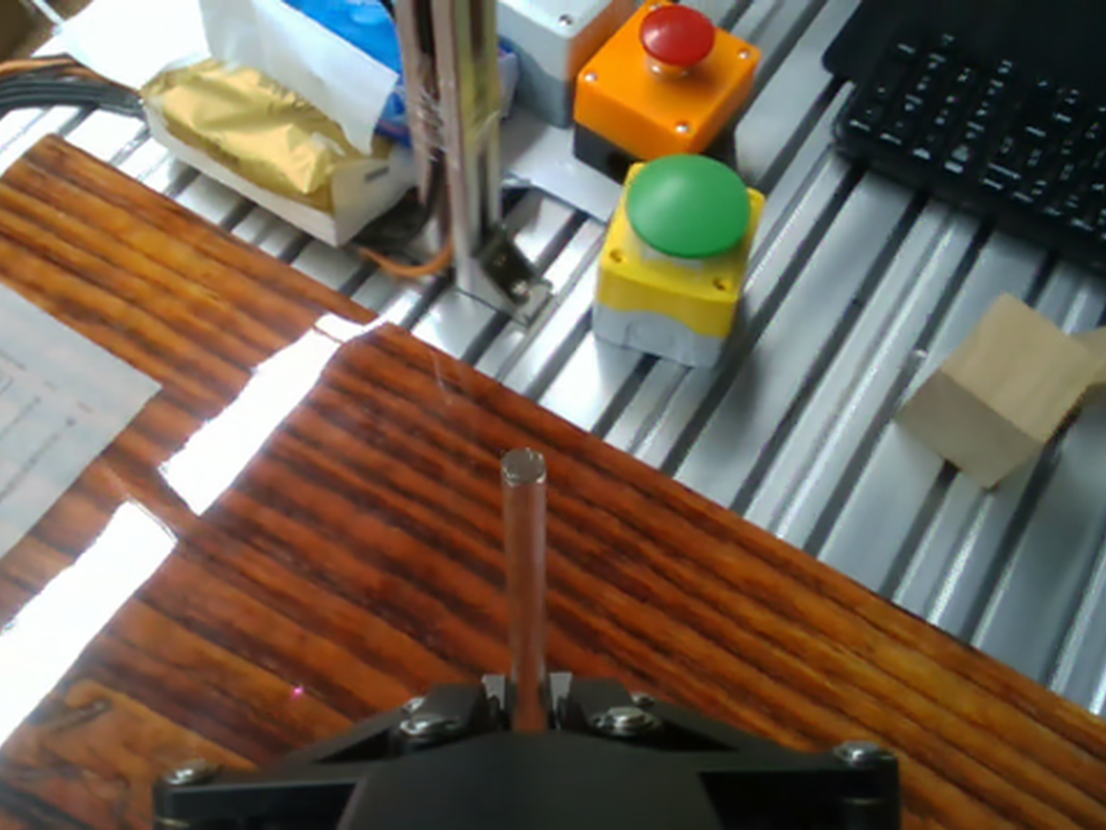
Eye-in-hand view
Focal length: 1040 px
In pixel coordinates with the origin at the top-left and y increasing downward, which has the smaller y value: the green push button at x=680, y=245 or the red button at x=667, y=84?
the red button

Reading the picture as a north-up map, is the red button at x=667, y=84 further south than the pale wooden block at x=1003, y=386?
no

If the arm picks up the red button at x=667, y=84 and sets it down on the pale wooden block at x=1003, y=386, is its sideways motion in the image leftward?
no

If a wiper moved leftward across the whole photo, which would it pass later, the pale wooden block at x=1003, y=386 or the red button at x=667, y=84?
the red button

